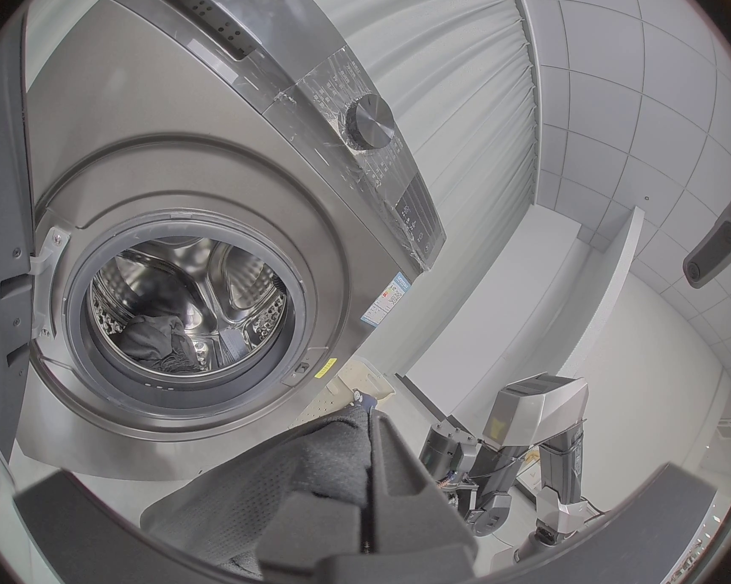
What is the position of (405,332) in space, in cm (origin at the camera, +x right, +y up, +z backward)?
(35.1, -35.2, -190.6)

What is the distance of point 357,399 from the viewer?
67.6 cm

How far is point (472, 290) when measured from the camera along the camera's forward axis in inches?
94.55

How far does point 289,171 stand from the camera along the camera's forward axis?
0.625 feet

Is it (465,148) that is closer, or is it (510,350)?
(465,148)

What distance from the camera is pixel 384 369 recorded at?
2139mm

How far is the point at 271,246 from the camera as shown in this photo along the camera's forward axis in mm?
227

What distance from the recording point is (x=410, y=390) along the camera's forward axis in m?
2.399

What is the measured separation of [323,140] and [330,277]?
0.177 m

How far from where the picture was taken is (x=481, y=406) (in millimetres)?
2099

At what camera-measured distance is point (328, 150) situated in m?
0.198

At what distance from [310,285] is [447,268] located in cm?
160.2

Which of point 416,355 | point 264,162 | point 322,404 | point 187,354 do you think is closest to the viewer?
point 264,162

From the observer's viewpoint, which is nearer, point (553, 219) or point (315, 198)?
point (315, 198)

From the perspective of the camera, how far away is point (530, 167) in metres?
1.825

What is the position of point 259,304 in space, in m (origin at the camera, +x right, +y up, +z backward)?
(-0.307, -0.034, -0.599)

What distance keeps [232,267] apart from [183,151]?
404mm

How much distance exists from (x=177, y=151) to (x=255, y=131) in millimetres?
69

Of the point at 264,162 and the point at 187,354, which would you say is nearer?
the point at 264,162

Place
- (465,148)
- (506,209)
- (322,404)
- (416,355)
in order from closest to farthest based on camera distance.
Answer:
(322,404)
(465,148)
(506,209)
(416,355)

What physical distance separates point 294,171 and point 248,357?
346 mm

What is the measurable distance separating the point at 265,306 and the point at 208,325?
0.555 feet

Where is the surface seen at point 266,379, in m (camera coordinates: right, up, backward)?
(-0.166, -0.146, -0.334)
